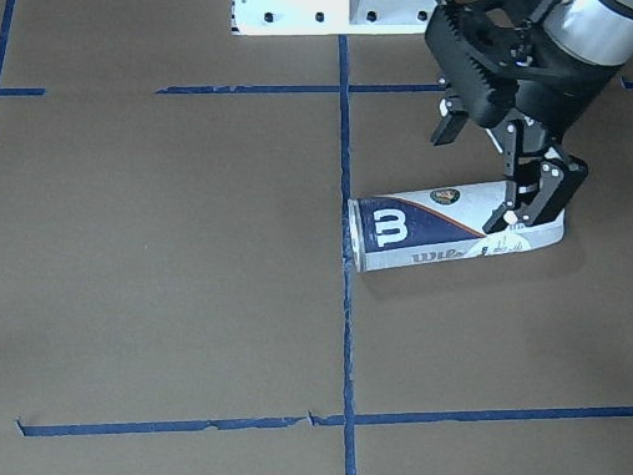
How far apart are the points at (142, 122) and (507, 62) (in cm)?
56.5
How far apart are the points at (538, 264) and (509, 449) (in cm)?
20.8
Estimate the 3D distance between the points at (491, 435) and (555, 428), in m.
0.064
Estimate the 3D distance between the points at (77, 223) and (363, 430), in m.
0.378
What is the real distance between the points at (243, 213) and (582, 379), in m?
0.394
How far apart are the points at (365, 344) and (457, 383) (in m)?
0.100
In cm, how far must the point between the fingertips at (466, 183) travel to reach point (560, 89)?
14.8
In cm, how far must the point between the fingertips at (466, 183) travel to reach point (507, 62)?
18.3
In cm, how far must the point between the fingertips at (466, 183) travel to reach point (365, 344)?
22.7
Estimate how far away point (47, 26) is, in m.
1.013
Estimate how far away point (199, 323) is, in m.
0.868
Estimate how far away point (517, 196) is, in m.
0.645
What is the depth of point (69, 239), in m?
0.896
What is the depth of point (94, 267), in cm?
88.6
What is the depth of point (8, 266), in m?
0.883
